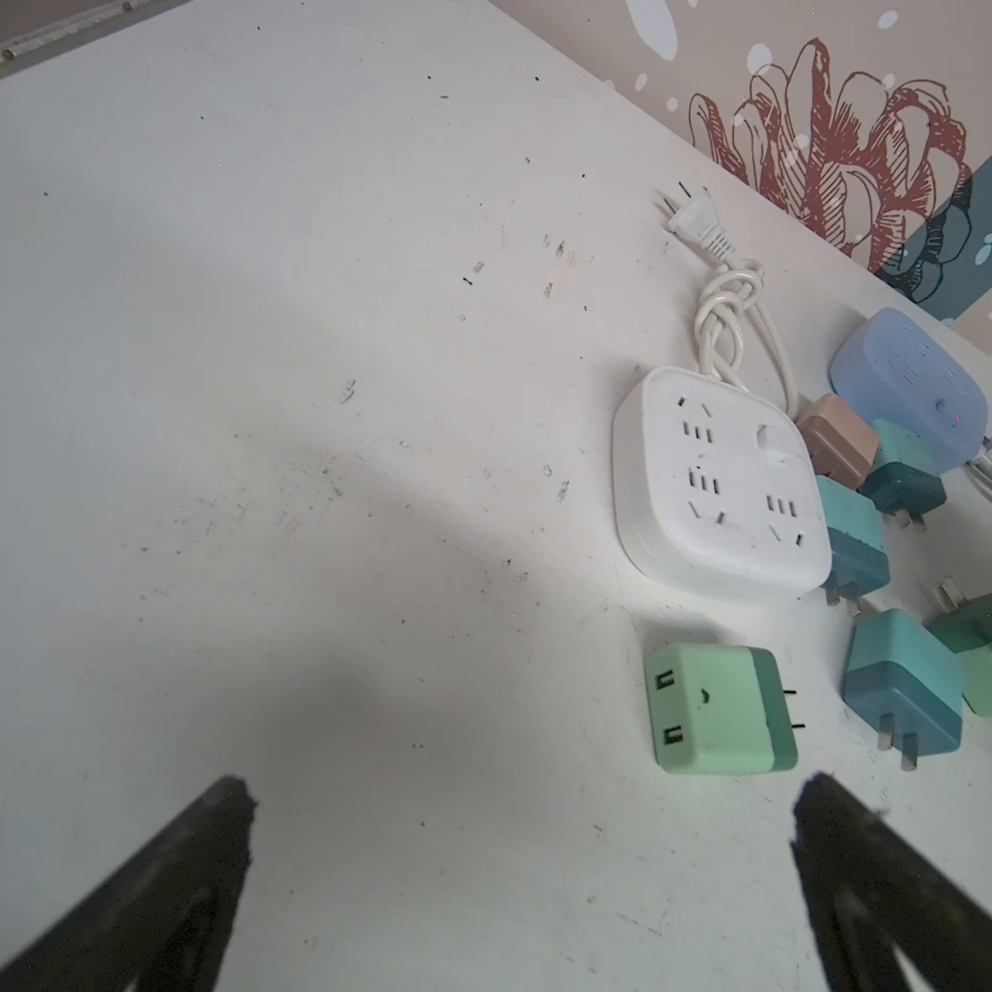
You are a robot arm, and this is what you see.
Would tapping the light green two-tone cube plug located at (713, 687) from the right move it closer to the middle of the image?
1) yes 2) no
1) yes
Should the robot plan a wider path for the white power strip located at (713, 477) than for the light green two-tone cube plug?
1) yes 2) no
1) yes
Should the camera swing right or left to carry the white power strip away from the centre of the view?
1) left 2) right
1) left
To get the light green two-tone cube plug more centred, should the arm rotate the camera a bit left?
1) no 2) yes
1) no
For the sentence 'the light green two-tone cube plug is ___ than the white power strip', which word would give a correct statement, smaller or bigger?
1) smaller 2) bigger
1) smaller
